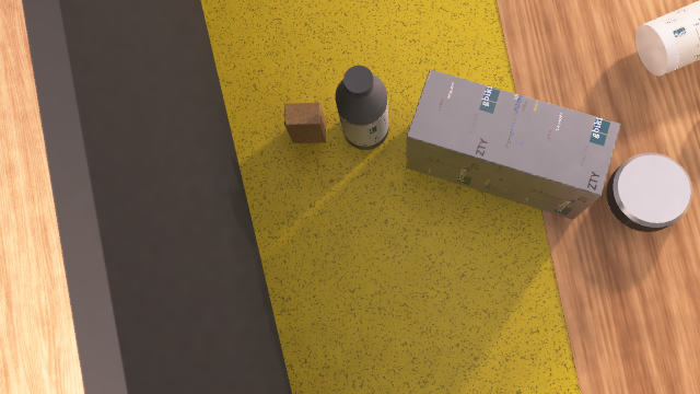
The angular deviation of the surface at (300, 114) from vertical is 90°.
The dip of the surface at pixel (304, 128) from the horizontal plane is 88°.
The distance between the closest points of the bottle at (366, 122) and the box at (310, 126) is 2.0 cm.
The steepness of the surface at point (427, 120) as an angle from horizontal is 0°.
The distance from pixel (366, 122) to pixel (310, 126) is 7.6 cm.
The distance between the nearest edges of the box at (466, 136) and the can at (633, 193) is 2.5 cm.
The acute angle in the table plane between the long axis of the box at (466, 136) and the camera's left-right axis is 19°.
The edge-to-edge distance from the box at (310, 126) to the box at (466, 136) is 10.1 cm.
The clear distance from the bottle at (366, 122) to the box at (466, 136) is 3.4 cm.
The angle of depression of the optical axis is 76°.
